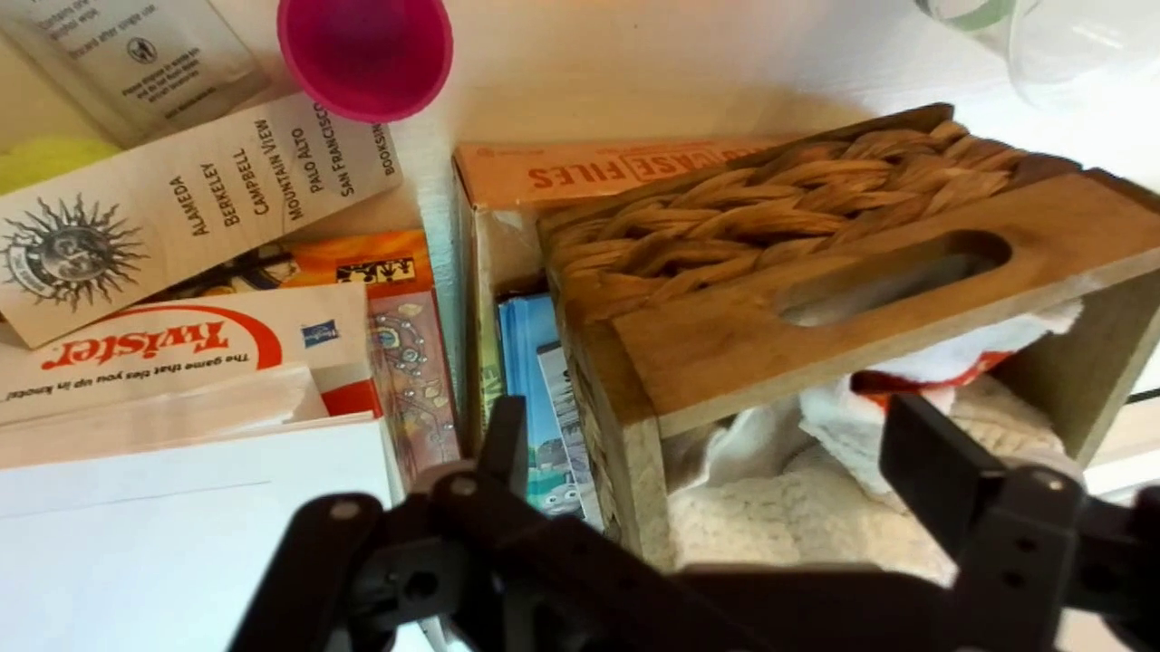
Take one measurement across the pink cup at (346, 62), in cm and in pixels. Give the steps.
True size ≈ 5.7 cm
Edge pixels: (285, 62), (451, 62)
Size in the image = 451 - 285 = 166 px
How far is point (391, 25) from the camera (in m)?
0.26
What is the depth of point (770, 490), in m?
0.28
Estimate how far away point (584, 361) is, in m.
0.21
